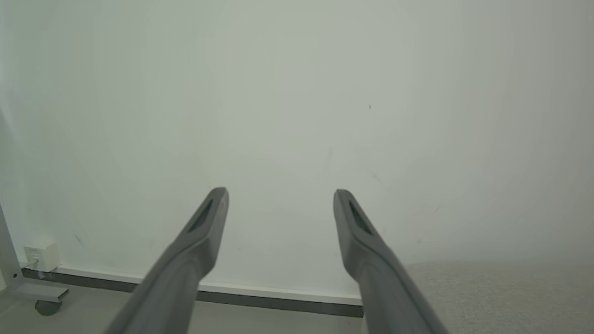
The spot at column 564, row 184 — depth (cm)? The spot at column 564, row 184 sits about 62.3 cm away.
Estimate the depth separation of the spot at column 213, row 302 relative to the spot at column 391, row 88. Measure in cm. Just about 18.6 cm.
What's the camera depth reading for the spot at column 533, row 107 (cm)? Its depth is about 59.4 cm.
